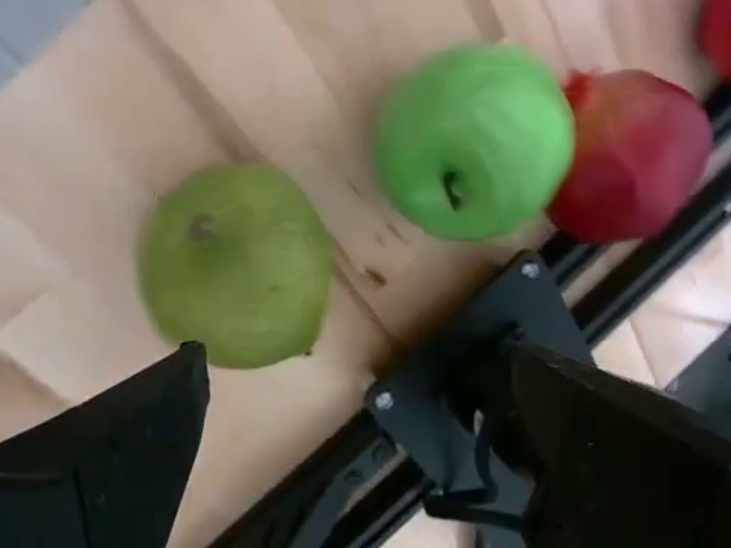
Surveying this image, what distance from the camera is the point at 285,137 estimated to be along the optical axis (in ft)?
0.731

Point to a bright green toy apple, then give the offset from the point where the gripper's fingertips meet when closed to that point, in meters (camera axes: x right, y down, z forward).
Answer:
[474, 140], offset (0.039, -0.069, 0.079)

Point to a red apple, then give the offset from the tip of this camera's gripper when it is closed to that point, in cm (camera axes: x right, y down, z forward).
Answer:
(632,152), offset (11.2, -7.1, 10.9)

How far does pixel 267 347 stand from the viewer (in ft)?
0.621

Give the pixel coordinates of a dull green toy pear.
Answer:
(238, 267)

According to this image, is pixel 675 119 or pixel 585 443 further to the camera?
pixel 675 119

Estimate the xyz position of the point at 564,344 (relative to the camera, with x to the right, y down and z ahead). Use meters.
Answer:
(0.114, 0.041, 0.294)

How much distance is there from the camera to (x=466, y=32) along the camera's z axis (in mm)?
245

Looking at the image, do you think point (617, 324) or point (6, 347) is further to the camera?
point (617, 324)

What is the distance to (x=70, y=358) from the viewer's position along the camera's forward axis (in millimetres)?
210

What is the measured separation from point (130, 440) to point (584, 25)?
0.299 metres

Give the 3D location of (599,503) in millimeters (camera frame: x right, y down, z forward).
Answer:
(38, 38, 84)

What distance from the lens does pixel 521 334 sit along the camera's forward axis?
0.275 metres

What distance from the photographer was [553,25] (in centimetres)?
26.4

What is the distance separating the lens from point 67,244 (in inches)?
7.74

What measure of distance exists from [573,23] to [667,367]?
26.9cm

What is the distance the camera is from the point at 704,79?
32.1cm

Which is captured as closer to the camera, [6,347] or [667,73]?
[6,347]

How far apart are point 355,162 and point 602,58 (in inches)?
6.18
